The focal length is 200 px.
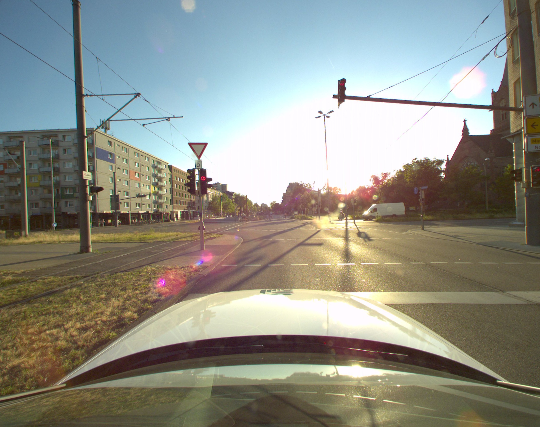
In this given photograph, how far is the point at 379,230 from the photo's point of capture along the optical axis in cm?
1694

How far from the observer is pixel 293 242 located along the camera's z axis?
416 inches

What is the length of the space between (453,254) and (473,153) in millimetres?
85651

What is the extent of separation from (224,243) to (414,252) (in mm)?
8445

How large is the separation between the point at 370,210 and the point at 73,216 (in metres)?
63.3

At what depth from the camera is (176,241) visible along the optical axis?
12.1m

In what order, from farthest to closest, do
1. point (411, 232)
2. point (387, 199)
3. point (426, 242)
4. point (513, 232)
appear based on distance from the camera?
point (387, 199), point (411, 232), point (513, 232), point (426, 242)

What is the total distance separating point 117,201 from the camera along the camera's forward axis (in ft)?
143

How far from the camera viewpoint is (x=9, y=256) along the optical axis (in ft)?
27.2

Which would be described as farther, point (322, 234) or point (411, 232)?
point (411, 232)

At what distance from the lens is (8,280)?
17.3 feet

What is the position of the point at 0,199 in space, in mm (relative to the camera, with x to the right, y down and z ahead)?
(-58827, -2692, 43501)

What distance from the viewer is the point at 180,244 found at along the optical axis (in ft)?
36.2

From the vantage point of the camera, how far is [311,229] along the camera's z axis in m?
17.8

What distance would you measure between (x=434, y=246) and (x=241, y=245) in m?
8.68

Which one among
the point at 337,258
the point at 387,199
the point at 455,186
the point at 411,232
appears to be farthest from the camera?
the point at 387,199

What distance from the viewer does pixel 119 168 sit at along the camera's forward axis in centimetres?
4994

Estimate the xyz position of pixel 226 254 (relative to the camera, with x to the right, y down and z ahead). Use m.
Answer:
(-1.76, 1.56, 7.59)

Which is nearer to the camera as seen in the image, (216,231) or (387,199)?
(216,231)

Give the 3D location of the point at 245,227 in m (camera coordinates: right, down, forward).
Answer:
(-3.06, 1.69, 21.91)

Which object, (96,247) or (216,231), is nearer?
(96,247)

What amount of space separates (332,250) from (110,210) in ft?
170

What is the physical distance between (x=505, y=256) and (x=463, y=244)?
281 cm
